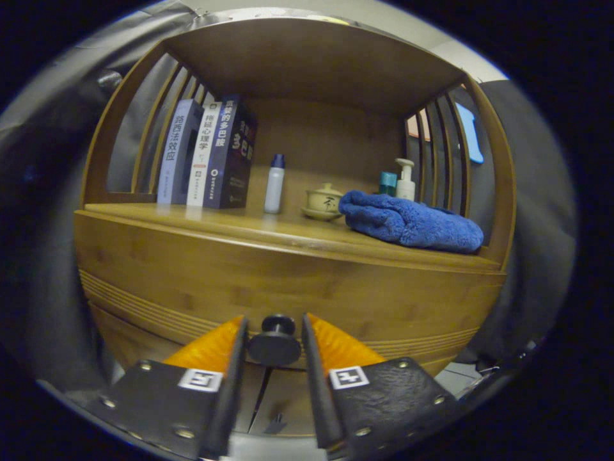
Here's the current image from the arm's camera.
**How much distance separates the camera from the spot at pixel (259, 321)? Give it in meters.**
0.147 m

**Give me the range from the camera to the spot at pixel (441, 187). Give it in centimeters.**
33.8 cm

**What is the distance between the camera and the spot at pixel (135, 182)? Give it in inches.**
9.3 in

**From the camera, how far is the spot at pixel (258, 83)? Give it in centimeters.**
37.3 cm

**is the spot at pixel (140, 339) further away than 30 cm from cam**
no

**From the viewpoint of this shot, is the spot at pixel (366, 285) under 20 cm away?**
yes

